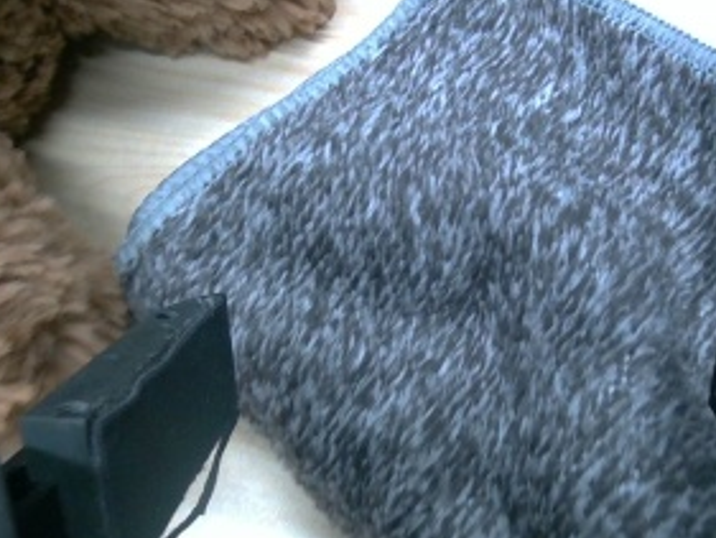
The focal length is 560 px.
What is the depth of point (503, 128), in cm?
13.5
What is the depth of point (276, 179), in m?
0.122
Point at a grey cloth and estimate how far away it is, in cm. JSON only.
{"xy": [549, 291], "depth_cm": 11.9}
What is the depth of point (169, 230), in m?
0.107
